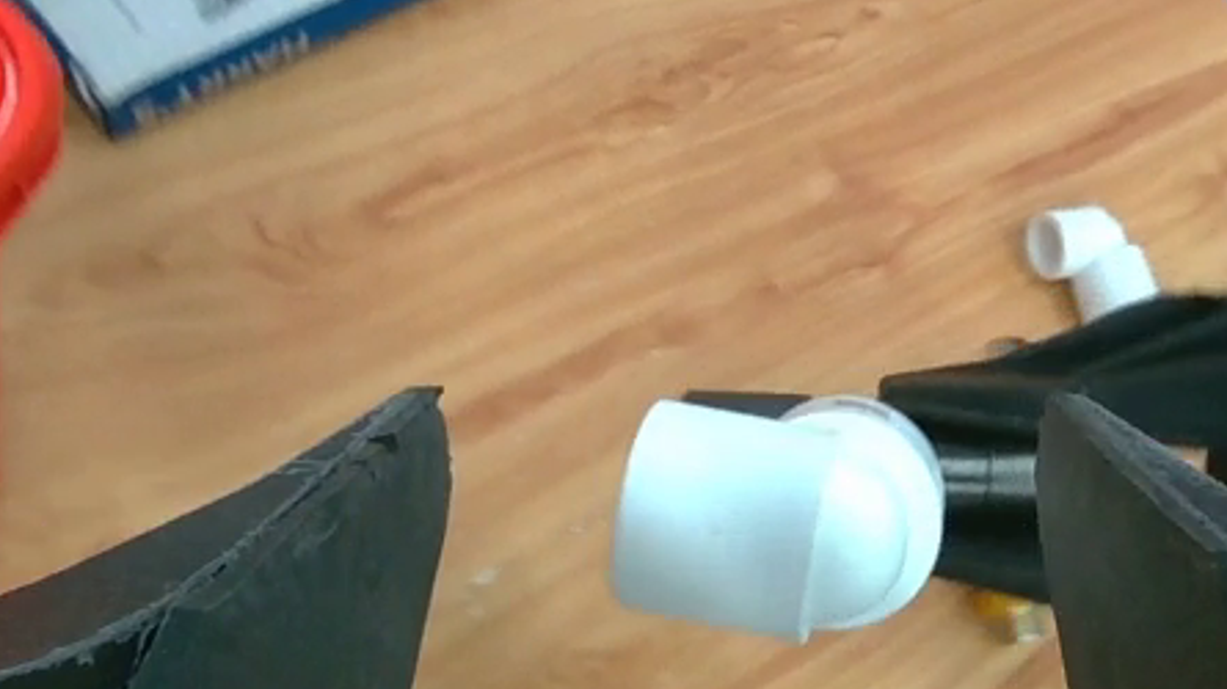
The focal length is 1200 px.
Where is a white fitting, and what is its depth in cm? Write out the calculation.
Location: (776, 508)
Opposite edges: (619, 519), (941, 519)
Apparent size = 941 - 619 = 322 px
True size ~ 5.3 cm
Distance = focal length * true size / apparent size = 1200 * 5.3 / 322 = 19.8 cm
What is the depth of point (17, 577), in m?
0.376
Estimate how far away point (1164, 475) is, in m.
0.113
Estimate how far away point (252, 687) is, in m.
0.088
